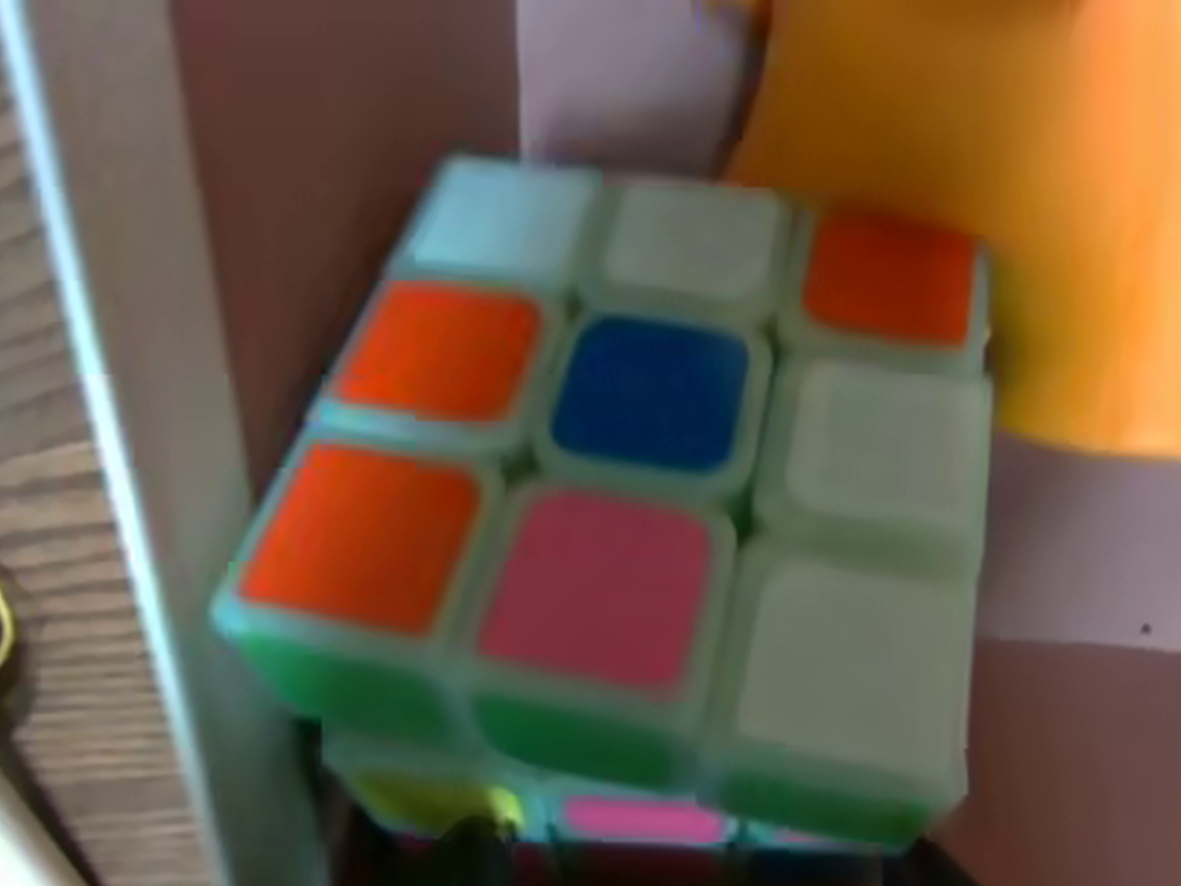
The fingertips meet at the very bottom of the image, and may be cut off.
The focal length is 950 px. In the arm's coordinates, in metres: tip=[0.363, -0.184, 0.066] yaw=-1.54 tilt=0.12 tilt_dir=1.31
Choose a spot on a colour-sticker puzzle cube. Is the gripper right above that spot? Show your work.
Colour-sticker puzzle cube: pixel (632, 498)
Spot straight below the gripper: (696, 829)
Gap right in the picture ≈ -0.004 m
Gap up in the picture ≈ 0.041 m
Picture right, in the arm's axes = (cos(yaw), sin(yaw)) = (cos(-1.54), sin(-1.54)) = (0.031, -1.000)
Picture up, in the arm's axes = (-sin(yaw), cos(yaw)) = (1.000, 0.031)
Move = gap right * picture right + gap up * picture up = -0.004 * (0.031, -1.000) + 0.041 * (1.000, 0.031) = (0.041, 0.005) m
New position = tip + move = (0.363, -0.184) + (0.041, 0.005) = (0.404, -0.179) m
Distance to move = sqrt(0.041^2 + 0.005^2) = 0.041 m
Lined up (within 0.02 m)? 0.041 >= 0.02, so no
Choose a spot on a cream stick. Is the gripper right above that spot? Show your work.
Cream stick: pixel (1, 866)
Spot straight below the gripper: (696, 829)
Gap right in the picture ≈ -0.154 m
Gap up in the picture ≈ -0.078 m
Picture right, in the arm's axes = (cos(yaw), sin(yaw)) = (cos(-1.54), sin(-1.54)) = (0.031, -1.000)
Picture up, in the arm's axes = (-sin(yaw), cos(yaw)) = (1.000, 0.031)
Move = gap right * picture right + gap up * picture up = -0.154 * (0.031, -1.000) + (-0.078) * (1.000, 0.031) = (-0.083, 0.152) m
New position = tip + move = (0.363, -0.184) + (-0.083, 0.152) = (0.280, -0.032) m
Distance to move = sqrt((-0.083)^2 + 0.152^2) = 0.173 m
Lined up (within 0.02 m)? 0.173 >= 0.02, so no
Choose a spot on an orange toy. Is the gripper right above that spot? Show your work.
Orange toy: pixel (1077, 206)
Spot straight below the gripper: (696, 829)
Gap right in the picture ≈ 0.033 m
Gap up in the picture ≈ 0.062 m
Picture right, in the arm's axes = (cos(yaw), sin(yaw)) = (cos(-1.54), sin(-1.54)) = (0.031, -1.000)
Picture up, in the arm's axes = (-sin(yaw), cos(yaw)) = (1.000, 0.031)
Move = gap right * picture right + gap up * picture up = 0.033 * (0.031, -1.000) + 0.062 * (1.000, 0.031) = (0.063, -0.031) m
New position = tip + move = (0.363, -0.184) + (0.063, -0.031) = (0.426, -0.215) m
Distance to move = sqrt(0.063^2 + (-0.031)^2) = 0.070 m
Lined up (within 0.02 m)? 0.070 >= 0.02, so no
